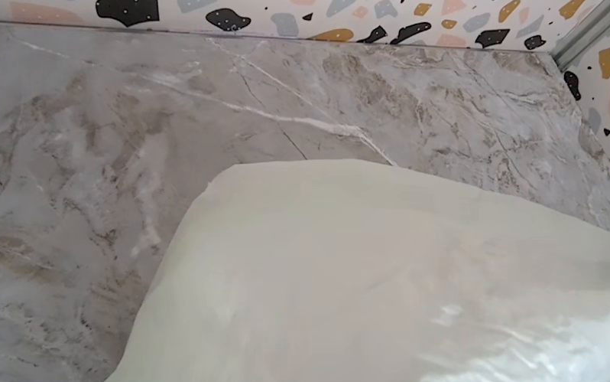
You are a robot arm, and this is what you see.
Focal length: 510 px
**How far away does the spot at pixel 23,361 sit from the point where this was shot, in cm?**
33.3 cm

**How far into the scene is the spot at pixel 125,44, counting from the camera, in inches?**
18.1 in

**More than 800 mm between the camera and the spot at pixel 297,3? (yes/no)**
no

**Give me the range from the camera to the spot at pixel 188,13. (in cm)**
50.1 cm

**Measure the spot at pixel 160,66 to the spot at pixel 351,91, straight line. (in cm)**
20.2 cm

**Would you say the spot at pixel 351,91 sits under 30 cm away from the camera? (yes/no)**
no

